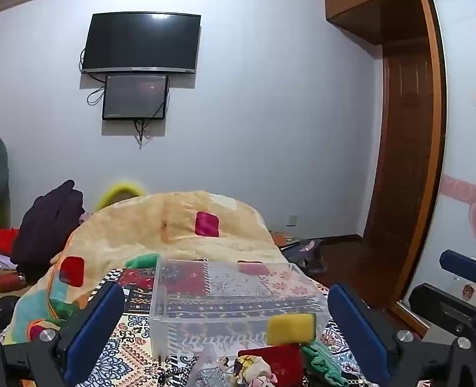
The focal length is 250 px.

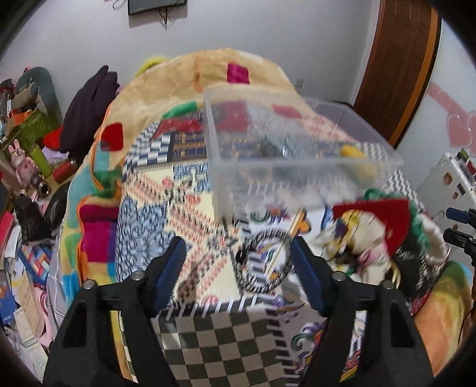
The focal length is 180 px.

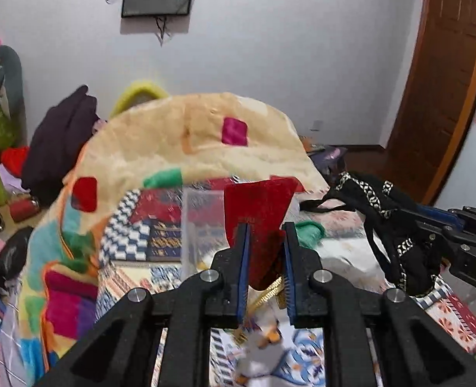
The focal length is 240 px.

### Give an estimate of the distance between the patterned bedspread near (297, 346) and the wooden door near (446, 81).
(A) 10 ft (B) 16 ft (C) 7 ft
C

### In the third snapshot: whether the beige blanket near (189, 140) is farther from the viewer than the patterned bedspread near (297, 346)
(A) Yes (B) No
A

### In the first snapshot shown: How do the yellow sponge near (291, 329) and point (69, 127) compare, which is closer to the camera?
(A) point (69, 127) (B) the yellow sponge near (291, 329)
B

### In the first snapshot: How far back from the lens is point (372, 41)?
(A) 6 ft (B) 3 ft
A

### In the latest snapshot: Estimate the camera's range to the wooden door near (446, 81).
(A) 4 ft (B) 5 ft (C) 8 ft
A

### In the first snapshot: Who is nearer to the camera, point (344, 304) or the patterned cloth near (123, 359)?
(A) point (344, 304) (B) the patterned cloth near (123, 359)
A

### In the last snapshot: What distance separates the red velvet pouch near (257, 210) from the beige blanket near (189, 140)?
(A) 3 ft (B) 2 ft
B

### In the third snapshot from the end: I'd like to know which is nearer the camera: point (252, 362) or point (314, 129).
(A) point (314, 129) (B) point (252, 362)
B

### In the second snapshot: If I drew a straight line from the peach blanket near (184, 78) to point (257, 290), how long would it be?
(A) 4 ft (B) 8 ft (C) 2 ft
C

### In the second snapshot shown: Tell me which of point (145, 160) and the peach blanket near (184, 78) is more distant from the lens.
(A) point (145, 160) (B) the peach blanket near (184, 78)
B

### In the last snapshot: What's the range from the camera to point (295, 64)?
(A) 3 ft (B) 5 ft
B

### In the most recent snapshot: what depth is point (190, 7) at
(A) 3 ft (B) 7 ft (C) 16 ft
A

